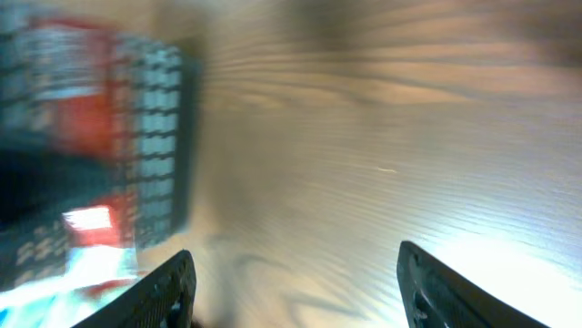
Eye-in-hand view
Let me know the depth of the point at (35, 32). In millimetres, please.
Roughly 351 mm.

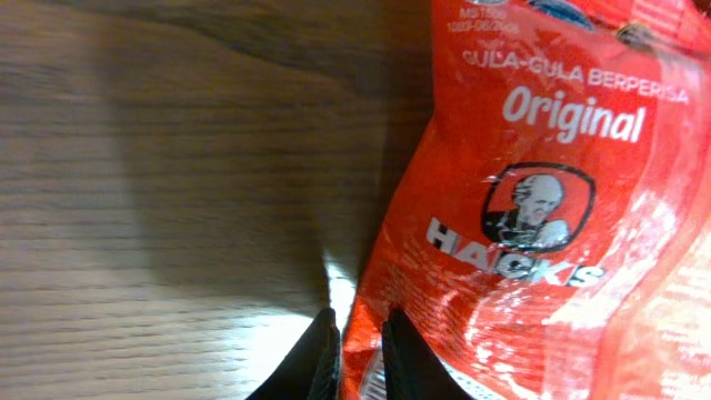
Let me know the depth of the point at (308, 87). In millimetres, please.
Roughly 79 mm.

